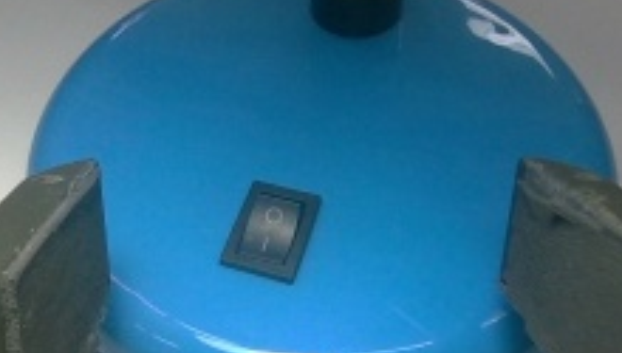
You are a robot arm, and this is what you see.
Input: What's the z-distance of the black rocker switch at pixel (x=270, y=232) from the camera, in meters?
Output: Approx. 0.123 meters.
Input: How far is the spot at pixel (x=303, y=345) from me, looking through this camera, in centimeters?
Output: Approx. 11.2 centimeters.
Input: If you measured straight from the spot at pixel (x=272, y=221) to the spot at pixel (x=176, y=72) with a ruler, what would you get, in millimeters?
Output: Approx. 51 millimeters.
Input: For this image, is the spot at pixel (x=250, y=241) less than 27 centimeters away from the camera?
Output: Yes.
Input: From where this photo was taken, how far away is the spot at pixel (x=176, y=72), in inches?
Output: Approx. 6.0 inches.
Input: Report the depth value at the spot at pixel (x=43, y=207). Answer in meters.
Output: Approx. 0.080 meters.
